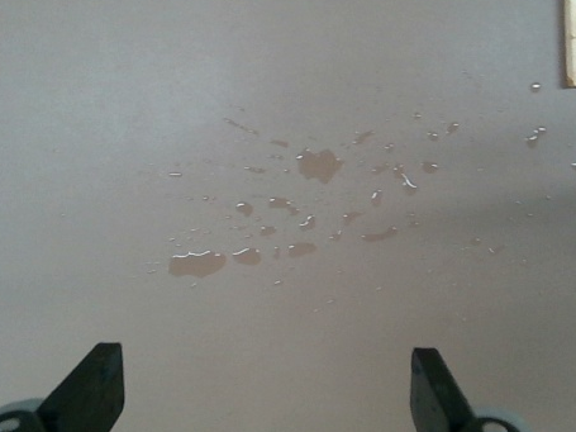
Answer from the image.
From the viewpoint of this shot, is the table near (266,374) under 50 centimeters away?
No
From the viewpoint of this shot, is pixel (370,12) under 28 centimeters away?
No
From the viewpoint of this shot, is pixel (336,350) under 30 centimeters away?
No
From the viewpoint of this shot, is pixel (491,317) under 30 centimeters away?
No
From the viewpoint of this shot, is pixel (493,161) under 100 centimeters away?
Yes
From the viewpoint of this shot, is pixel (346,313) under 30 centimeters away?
No
